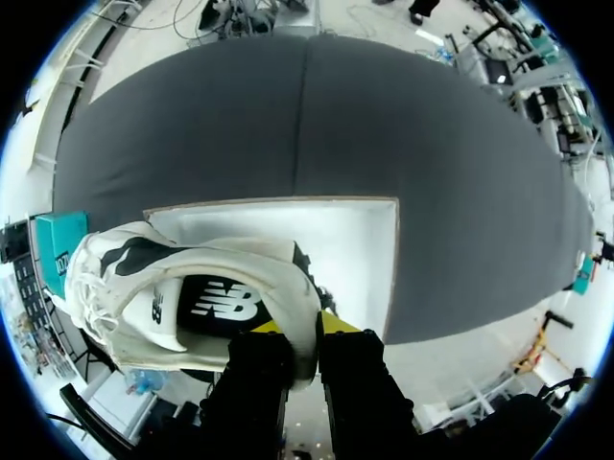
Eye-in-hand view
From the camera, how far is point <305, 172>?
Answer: Maybe 33.2 cm.
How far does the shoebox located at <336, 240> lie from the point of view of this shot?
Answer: The camera is 34.8 cm from the shoebox located at <336, 240>.
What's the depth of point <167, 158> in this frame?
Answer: I'd say 32.3 cm.
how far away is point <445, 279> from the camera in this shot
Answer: I'd estimate 36.7 cm.
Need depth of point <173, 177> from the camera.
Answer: 33.1 cm from the camera.
